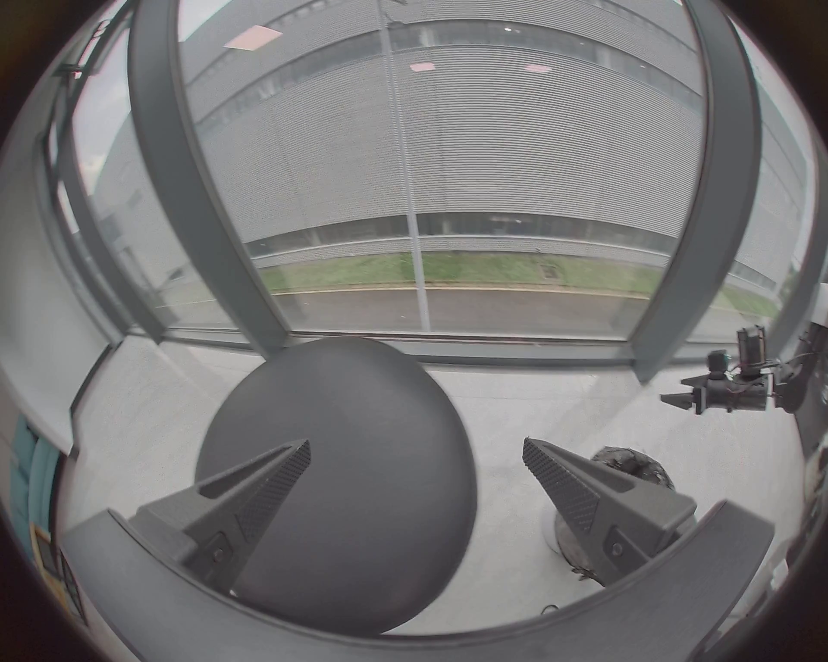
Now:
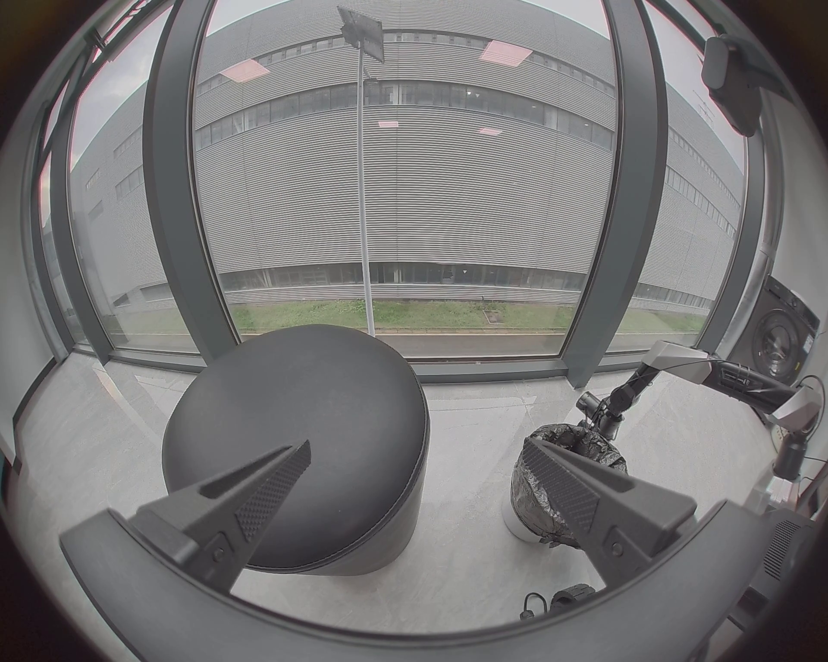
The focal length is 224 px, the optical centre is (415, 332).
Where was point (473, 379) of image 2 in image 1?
[530, 362]
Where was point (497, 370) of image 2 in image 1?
[558, 353]
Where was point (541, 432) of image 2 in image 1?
[602, 456]
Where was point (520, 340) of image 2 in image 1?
[587, 320]
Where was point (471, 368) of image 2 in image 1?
[529, 349]
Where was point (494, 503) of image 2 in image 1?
[536, 508]
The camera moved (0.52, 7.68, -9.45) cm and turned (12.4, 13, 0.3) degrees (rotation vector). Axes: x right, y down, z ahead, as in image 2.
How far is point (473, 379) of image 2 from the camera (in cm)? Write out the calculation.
In image 1: (530, 362)
Lens distortion: too large to triangulate
Depth ~ 82.4 cm
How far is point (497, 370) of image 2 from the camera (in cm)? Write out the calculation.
In image 1: (558, 353)
Lens distortion: too large to triangulate
Depth ~ 82.9 cm
